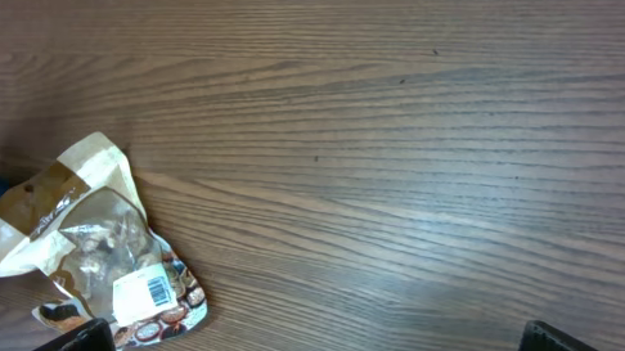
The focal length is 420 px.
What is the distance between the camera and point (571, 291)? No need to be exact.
11 inches

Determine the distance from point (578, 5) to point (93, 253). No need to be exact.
17 inches

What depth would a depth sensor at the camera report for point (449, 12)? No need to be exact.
14 inches

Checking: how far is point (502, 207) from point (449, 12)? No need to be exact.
7 inches

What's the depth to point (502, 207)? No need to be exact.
12 inches

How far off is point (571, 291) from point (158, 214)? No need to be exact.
14 inches

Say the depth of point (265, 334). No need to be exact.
14 inches

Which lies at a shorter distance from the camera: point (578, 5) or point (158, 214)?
point (578, 5)

